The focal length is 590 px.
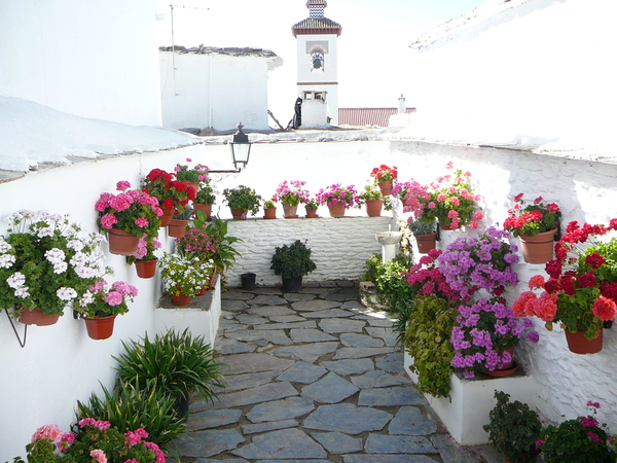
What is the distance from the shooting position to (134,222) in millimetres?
4586

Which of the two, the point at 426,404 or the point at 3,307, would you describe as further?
the point at 426,404

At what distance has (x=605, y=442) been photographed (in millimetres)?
3939

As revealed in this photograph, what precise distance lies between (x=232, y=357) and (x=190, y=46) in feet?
33.3

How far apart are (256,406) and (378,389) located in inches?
53.8

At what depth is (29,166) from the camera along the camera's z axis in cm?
267

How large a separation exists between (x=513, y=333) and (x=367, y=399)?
1.77 metres

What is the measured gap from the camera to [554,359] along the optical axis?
4.91 meters

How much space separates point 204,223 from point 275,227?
222 cm

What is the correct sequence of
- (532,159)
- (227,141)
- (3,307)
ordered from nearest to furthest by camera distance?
1. (3,307)
2. (532,159)
3. (227,141)

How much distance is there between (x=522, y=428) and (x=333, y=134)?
8063mm

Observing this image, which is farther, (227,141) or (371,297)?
(227,141)

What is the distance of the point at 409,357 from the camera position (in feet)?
21.6

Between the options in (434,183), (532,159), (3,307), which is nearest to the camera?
(3,307)

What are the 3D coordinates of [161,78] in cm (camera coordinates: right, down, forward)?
(-370, -385, 1484)

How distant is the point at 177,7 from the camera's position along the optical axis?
12.3m

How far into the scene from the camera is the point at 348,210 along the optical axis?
1145cm

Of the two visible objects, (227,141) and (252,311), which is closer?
(252,311)

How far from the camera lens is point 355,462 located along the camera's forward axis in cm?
502

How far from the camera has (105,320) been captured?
388cm

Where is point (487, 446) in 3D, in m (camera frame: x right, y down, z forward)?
(1.58, 1.89, 5.19)

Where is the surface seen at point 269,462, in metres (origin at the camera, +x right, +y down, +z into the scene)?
(-0.33, 1.97, 5.01)

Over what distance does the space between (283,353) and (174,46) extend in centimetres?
971
